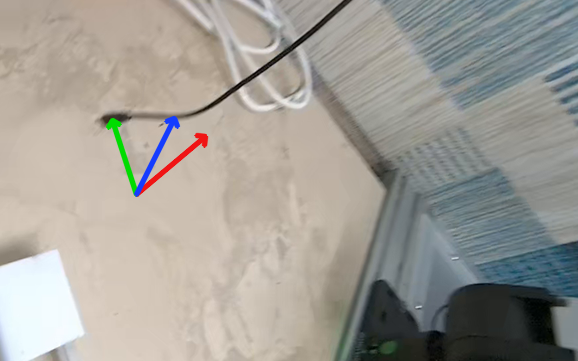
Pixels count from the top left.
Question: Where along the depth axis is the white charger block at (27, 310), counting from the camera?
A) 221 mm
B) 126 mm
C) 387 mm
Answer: A) 221 mm

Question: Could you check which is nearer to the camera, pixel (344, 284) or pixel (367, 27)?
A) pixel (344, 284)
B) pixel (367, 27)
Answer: A) pixel (344, 284)

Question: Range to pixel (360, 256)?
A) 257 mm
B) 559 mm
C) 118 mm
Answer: B) 559 mm

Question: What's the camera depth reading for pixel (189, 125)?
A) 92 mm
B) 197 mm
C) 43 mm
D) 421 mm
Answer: D) 421 mm

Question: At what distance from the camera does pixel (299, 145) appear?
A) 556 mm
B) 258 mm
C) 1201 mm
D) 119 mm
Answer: A) 556 mm

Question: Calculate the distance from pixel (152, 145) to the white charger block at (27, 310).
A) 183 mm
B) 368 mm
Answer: A) 183 mm

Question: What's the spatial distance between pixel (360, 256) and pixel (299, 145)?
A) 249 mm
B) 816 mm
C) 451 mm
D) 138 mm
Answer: D) 138 mm

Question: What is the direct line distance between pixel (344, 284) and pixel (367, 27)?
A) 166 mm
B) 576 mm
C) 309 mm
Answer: C) 309 mm

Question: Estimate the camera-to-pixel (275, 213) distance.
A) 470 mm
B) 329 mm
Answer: A) 470 mm

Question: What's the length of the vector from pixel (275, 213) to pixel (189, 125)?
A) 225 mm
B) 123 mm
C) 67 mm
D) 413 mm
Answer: B) 123 mm

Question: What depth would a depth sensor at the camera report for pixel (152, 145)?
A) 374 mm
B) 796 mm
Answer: A) 374 mm

